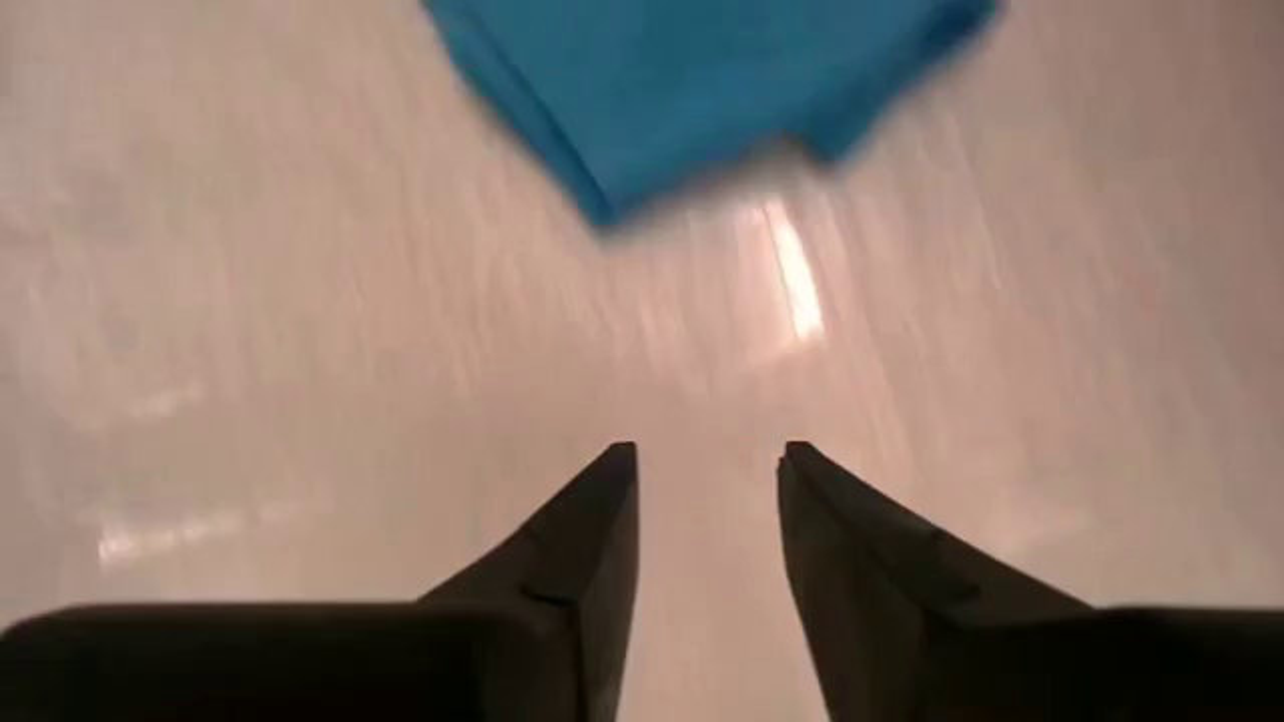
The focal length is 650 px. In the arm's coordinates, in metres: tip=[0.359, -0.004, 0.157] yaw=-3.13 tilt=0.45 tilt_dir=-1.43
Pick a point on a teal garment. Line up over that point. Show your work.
Teal garment: pixel (638, 87)
Going straight down, the gripper lands at: (696, 443)
Gap right in the picture ~ -0.022 m
Gap up in the picture ~ 0.141 m
Picture right, in the arm's axes = (cos(yaw), sin(yaw)) = (cos(-3.13), sin(-3.13)) = (-1.000, -0.012)
Picture up, in the arm's axes = (-sin(yaw), cos(yaw)) = (0.012, -1.000)
Move = gap right * picture right + gap up * picture up = -0.022 * (-1.000, -0.012) + 0.141 * (0.012, -1.000) = (0.024, -0.141) m
Target = tip + move = (0.359, -0.004) + (0.024, -0.141) = (0.383, -0.145) m
Distance to move = sqrt(0.024**2 + (-0.141)**2) = 0.143 m
Lined up to begin with (within 0.02 m)? 0.143 >= 0.02, so no
